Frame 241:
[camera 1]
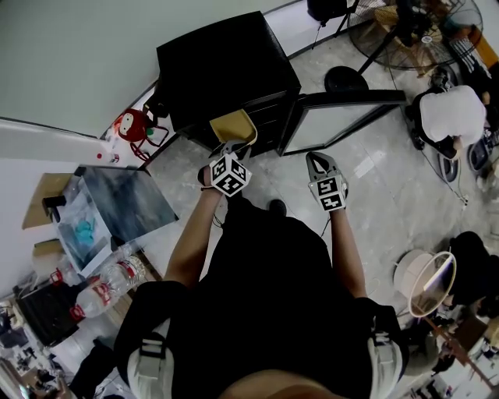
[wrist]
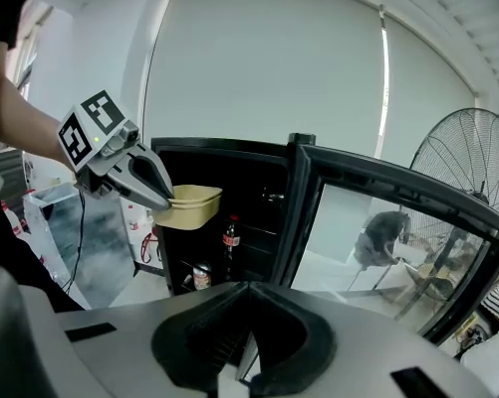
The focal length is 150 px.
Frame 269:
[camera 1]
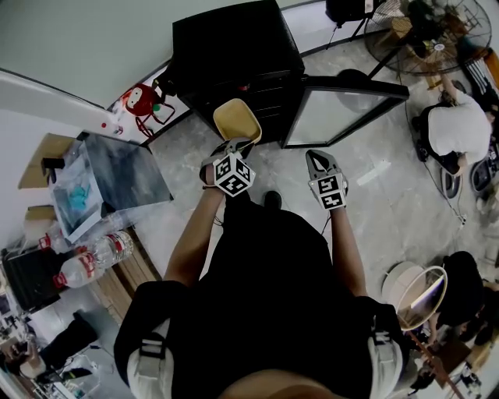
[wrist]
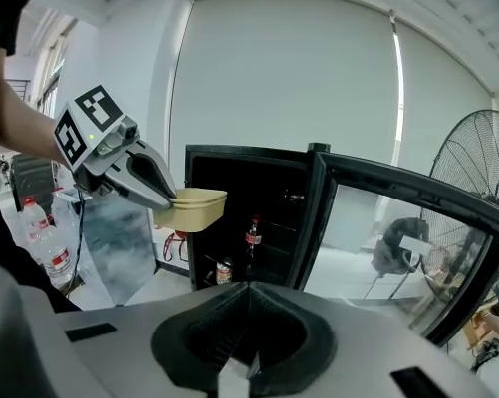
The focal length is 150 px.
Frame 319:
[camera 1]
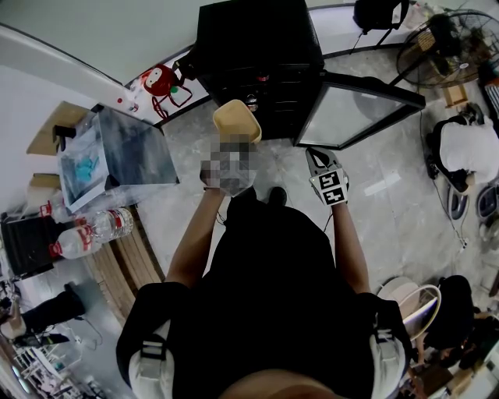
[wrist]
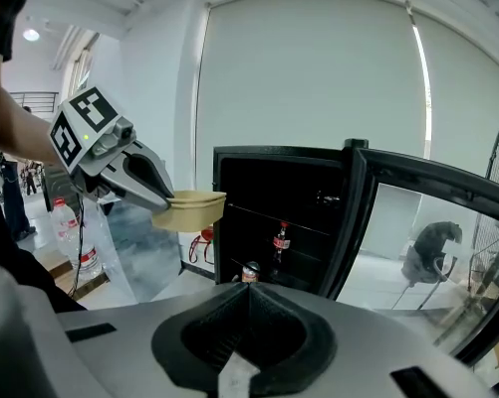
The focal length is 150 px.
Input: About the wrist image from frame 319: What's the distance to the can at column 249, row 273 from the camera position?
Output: 19.7in.
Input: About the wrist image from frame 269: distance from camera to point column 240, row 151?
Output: 13.6in.
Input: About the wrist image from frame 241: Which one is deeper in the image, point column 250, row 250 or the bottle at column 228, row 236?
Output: Point column 250, row 250.
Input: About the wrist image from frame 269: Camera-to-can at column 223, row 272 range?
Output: 20.5in.
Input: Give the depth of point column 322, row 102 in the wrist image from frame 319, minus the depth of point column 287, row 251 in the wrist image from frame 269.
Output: 11.1in.
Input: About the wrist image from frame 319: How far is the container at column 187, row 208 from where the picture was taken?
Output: 8.5in.
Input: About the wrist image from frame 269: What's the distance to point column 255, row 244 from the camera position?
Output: 21.2in.
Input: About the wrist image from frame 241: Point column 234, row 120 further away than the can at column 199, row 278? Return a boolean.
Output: True
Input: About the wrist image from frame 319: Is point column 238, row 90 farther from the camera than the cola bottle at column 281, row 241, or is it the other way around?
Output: Point column 238, row 90.
